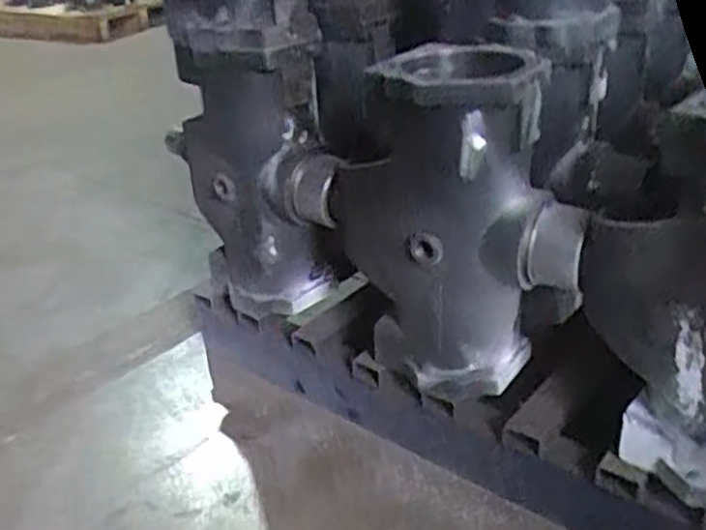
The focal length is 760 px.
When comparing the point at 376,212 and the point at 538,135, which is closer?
the point at 538,135

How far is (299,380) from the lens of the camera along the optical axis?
1107 mm

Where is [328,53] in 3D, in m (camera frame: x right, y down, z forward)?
(-0.033, -0.285, 1.021)

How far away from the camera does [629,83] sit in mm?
1063

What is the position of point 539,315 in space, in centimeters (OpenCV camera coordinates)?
(25.0, 6.8, 101.6)

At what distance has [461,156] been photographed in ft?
2.645

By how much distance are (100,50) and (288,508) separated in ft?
2.896

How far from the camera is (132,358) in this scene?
1269 mm

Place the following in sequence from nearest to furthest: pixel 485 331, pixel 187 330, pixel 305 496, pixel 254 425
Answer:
1. pixel 485 331
2. pixel 305 496
3. pixel 254 425
4. pixel 187 330

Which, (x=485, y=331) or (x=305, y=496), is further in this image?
(x=305, y=496)

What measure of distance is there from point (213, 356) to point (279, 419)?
6.89 inches

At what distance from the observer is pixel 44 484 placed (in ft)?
3.469

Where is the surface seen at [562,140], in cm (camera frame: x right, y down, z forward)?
(25.6, -15.2, 92.5)

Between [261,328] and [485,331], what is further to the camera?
[261,328]

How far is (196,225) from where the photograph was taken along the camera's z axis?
1.347 m

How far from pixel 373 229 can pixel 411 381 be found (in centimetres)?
21.1

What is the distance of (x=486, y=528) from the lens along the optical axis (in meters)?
0.941

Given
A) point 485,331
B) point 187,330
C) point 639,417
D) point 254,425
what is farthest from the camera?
point 187,330

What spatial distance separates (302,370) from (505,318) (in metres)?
0.329

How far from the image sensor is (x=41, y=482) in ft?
3.480

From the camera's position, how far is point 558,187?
0.963 meters

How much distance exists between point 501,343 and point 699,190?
0.335 m

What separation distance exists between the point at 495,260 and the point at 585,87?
244mm
